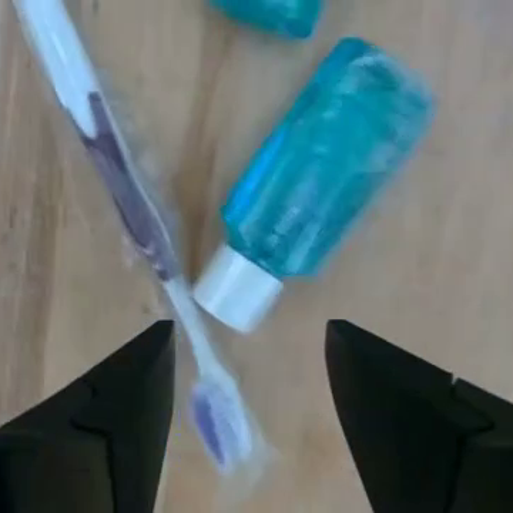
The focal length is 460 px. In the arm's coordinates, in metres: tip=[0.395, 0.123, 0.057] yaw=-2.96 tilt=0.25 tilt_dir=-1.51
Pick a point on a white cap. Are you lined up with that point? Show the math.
White cap: at (237, 289)
Going straight down, the gripper lands at: (236, 304)
Error right in the picture ≈ 0.001 m
Error up in the picture ≈ 0.005 m
Picture right, in the arm's axes = (cos(yaw), sin(yaw)) = (cos(-2.96), sin(-2.96)) = (-0.984, -0.181)
Picture up, in the arm's axes = (-sin(yaw), cos(yaw)) = (0.181, -0.984)
Move = error right × picture right + error up × picture up = 0.001 × (-0.984, -0.181) + 0.005 × (0.181, -0.984) = (0.000, -0.005) m
Target = tip + move = (0.395, 0.123) + (0.000, -0.005) = (0.395, 0.118) m
Length of the move = √(0.000² + (-0.005)²) = 0.005 m
Lined up (within 0.02 m)? 0.005 < 0.02, so yes
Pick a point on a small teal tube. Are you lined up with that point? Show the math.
Small teal tube: at (338, 147)
Going straight down, the gripper lands at: (236, 304)
Error right in the picture ≈ 0.030 m
Error up in the picture ≈ 0.048 m
Picture right, in the arm's axes = (cos(yaw), sin(yaw)) = (cos(-2.96), sin(-2.96)) = (-0.984, -0.181)
Picture up, in the arm's axes = (-sin(yaw), cos(yaw)) = (0.181, -0.984)
Move = error right × picture right + error up × picture up = 0.030 × (-0.984, -0.181) + 0.048 × (0.181, -0.984) = (-0.021, -0.053) m
Target = tip + move = (0.395, 0.123) + (-0.021, -0.053) = (0.374, 0.070) m
Length of the move = √((-0.021)² + (-0.053)²) = 0.057 m
Lined up (within 0.02 m)? 0.057 ≥ 0.02, so no
